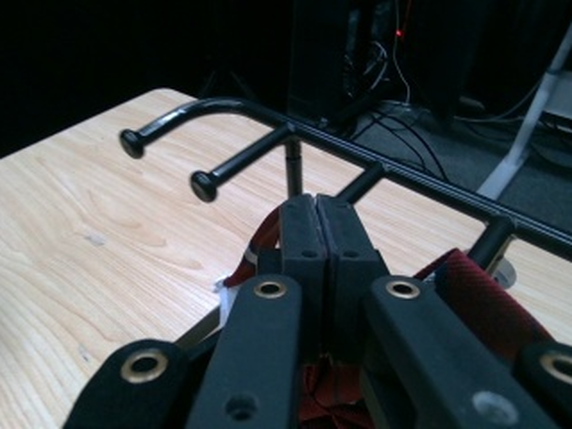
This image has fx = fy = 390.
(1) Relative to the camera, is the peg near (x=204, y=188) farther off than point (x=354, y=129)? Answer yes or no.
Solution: No
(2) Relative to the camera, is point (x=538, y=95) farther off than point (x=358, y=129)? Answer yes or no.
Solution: No
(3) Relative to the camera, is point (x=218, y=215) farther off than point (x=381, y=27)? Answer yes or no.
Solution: No
